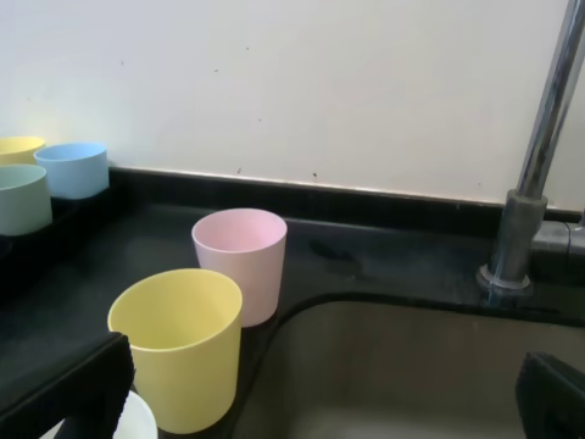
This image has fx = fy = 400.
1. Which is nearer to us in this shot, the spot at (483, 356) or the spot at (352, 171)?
spot at (483, 356)
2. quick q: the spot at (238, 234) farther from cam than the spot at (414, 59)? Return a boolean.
False
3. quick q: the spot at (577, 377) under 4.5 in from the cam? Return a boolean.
True
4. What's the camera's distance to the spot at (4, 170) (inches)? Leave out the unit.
17.8
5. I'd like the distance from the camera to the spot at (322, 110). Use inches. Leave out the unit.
18.8
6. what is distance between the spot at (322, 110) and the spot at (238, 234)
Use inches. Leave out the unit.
8.0
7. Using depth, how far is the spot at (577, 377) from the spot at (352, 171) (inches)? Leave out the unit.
17.2
